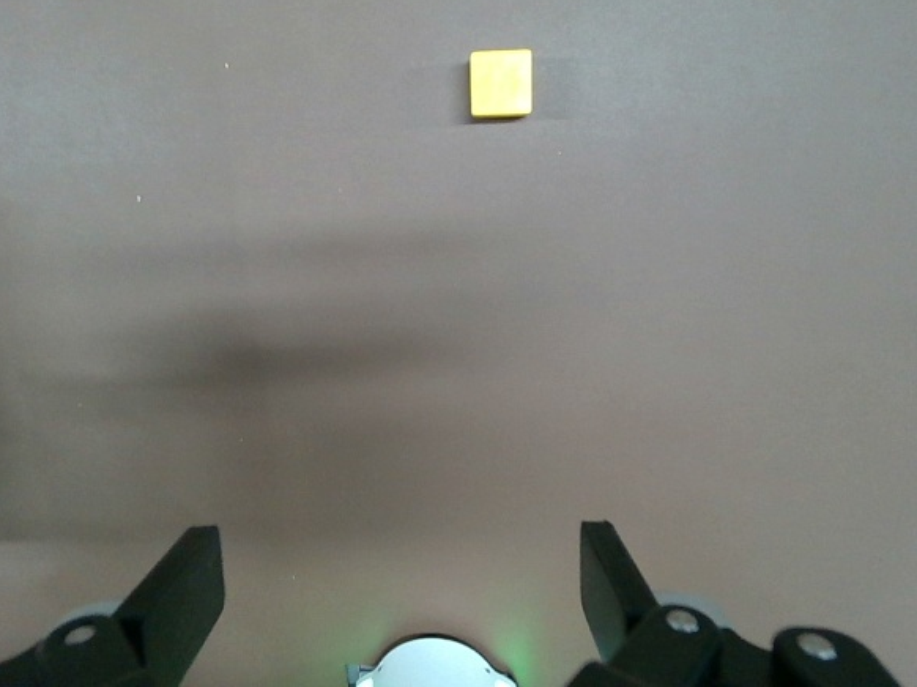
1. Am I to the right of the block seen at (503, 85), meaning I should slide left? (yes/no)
no
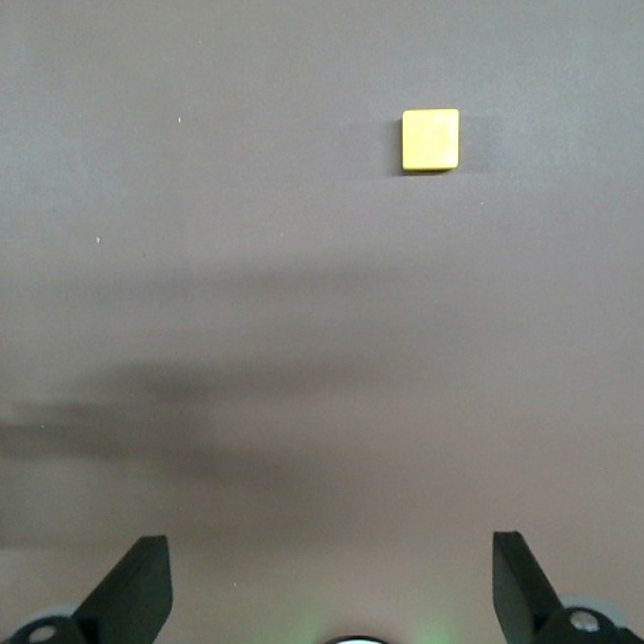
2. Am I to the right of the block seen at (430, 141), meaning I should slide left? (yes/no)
no
